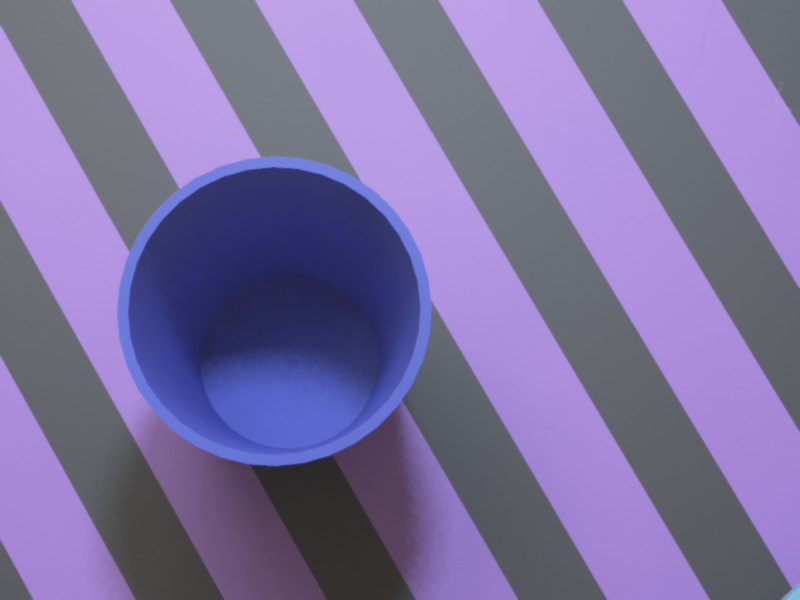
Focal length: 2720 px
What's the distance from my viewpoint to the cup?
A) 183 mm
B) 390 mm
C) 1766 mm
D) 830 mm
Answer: D
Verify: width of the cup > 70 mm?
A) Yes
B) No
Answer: A
